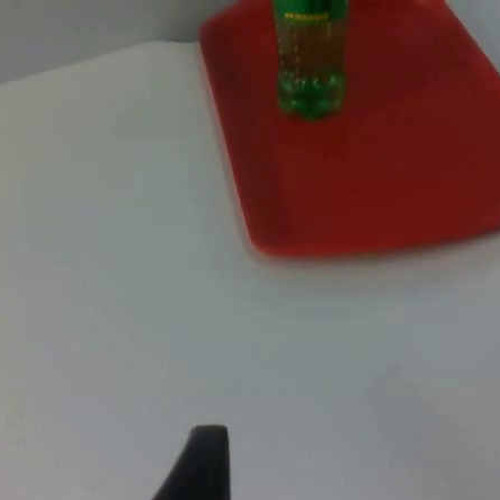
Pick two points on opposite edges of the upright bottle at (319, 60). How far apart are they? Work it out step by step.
True span ≈ 5.6 cm
Endpoints: (278, 60), (344, 60)
Apparent span = 344 - 278 = 66 px
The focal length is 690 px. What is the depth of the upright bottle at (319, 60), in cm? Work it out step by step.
Distance from the camera = focal length × true span / apparent span = 690 × 5.6 / 66 = 58.5 cm
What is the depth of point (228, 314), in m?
0.499
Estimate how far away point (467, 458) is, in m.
0.414
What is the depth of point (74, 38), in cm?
71.2
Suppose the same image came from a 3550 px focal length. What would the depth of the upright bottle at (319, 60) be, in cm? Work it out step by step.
Distance from the camera = focal length × true span / apparent span = 3550 × 5.6 / 66 = 301.2 cm
